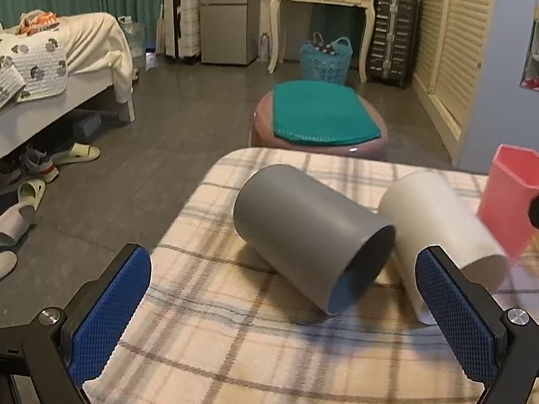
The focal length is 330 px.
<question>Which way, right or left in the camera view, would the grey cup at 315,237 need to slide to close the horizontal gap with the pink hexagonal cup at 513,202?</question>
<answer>Right.</answer>
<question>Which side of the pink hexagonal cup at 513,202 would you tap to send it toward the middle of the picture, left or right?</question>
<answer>Right.</answer>
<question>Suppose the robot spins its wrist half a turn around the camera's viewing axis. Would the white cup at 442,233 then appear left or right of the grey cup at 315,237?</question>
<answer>Left.</answer>
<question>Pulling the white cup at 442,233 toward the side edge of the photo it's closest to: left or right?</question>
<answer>Right.</answer>
